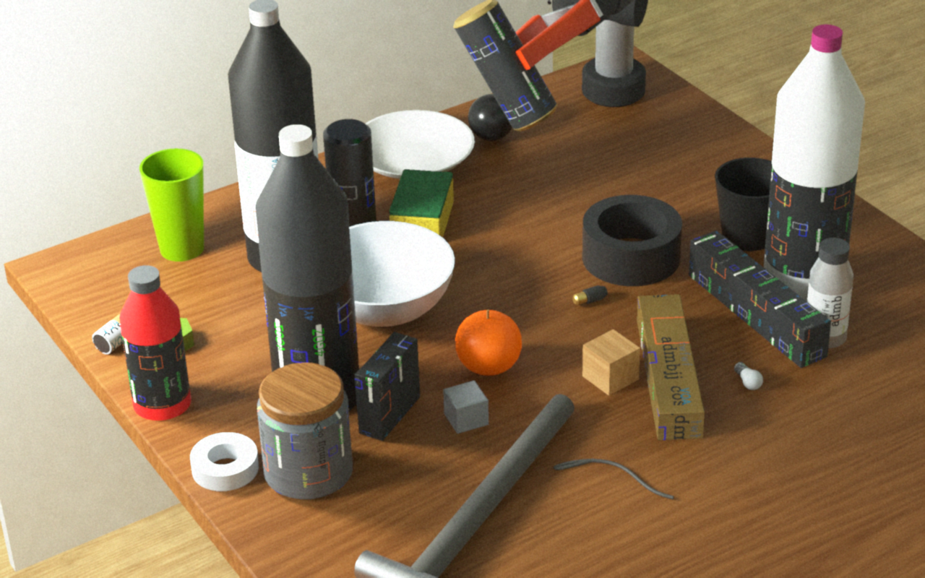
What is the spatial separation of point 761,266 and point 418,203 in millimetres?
394

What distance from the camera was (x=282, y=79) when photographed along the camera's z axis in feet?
6.74

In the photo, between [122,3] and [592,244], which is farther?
[122,3]

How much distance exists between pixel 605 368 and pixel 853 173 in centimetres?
32.8

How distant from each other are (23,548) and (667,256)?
1.07 m

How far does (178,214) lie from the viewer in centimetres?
217.3

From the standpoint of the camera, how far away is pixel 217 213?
7.526ft

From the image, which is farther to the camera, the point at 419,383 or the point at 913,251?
the point at 913,251

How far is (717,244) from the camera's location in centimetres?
213.5

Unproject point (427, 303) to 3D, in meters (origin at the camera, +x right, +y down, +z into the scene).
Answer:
(-0.037, 0.015, 2.069)

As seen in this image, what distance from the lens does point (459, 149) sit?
2372 mm

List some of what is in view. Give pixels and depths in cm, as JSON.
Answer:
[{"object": "cup", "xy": [744, 201], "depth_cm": 215.6}, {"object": "bowl", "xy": [397, 272], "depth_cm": 217.1}]

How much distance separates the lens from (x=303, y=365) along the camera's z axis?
74.28 inches

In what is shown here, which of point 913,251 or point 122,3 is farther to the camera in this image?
point 122,3

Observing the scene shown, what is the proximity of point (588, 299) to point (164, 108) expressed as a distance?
66.3 centimetres

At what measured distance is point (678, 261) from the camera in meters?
2.18

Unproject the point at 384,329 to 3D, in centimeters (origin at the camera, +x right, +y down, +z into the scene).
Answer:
(-8.3, 4.3, 210.7)

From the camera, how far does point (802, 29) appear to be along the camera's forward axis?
3.91 metres
